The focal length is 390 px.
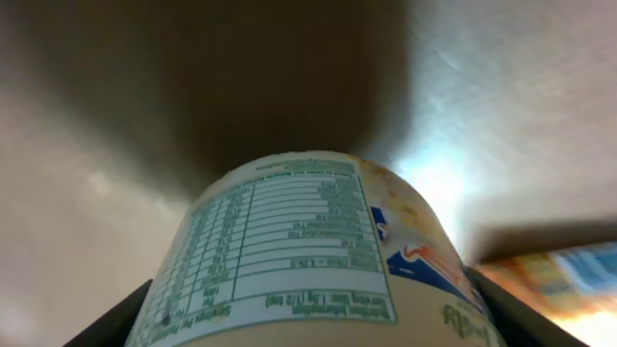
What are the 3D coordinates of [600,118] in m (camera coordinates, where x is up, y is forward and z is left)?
(0.014, 0.102, -0.076)

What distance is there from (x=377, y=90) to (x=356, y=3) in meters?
0.021

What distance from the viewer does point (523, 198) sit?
0.124m

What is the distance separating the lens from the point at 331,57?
0.267ft

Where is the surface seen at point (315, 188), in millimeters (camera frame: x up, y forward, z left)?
(-3, 73, -1)

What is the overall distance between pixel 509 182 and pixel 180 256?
0.096m

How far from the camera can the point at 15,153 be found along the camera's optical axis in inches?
3.55

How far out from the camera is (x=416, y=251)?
65mm

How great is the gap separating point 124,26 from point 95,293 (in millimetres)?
104

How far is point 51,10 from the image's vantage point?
6.8 cm

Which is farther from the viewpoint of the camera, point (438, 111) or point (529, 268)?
point (529, 268)

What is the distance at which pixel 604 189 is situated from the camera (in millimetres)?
125

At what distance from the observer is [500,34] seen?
82mm

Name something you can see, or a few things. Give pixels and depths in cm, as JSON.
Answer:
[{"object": "cup", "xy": [309, 249], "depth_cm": 6.0}]

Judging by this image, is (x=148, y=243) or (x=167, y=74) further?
(x=148, y=243)

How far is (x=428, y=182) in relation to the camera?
11.3 centimetres

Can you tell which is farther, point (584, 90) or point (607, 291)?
point (607, 291)
